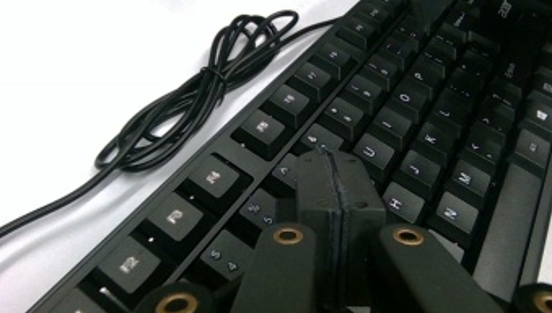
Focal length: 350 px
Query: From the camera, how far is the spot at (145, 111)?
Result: 0.164 meters.
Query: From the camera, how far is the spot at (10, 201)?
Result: 0.140 meters.
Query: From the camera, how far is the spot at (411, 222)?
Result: 0.124 meters.
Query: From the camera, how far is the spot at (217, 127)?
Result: 0.167 meters.
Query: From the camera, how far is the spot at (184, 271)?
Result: 0.111 meters.
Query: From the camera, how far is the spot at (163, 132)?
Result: 0.161 meters.
